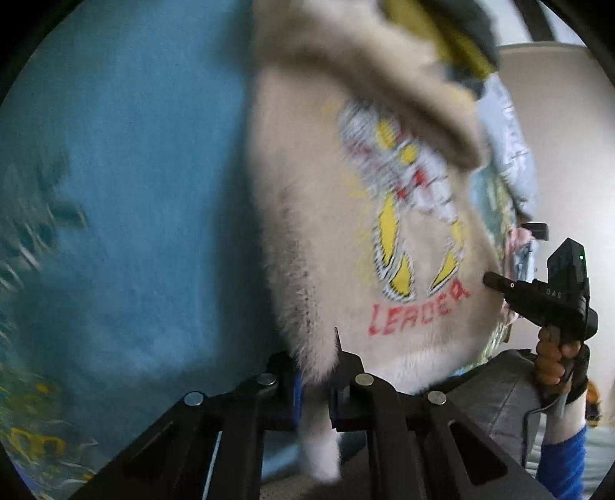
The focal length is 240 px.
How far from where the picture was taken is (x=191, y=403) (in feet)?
0.212

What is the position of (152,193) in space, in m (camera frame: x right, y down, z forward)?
(-0.074, -0.036, 0.088)

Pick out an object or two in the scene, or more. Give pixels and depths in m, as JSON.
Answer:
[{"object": "cream fleece sweater", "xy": [345, 238], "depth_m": 0.148}]

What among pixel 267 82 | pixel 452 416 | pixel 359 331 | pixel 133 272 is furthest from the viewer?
pixel 359 331

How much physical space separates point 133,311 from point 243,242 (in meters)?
0.066

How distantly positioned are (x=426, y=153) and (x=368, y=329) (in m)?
0.187

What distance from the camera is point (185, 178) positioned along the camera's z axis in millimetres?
97

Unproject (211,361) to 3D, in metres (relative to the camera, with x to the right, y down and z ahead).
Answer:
(-0.052, 0.048, 0.110)

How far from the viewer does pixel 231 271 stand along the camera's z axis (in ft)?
0.375

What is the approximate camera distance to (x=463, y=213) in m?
0.257

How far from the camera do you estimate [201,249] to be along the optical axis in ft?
0.344

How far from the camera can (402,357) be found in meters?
0.197

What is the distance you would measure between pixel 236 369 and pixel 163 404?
4.8cm

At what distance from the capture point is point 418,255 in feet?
0.645

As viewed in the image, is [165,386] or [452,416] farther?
[165,386]

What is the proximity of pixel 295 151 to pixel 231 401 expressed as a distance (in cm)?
12.6

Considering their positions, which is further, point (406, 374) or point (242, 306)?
point (406, 374)

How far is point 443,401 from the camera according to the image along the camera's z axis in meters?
0.063
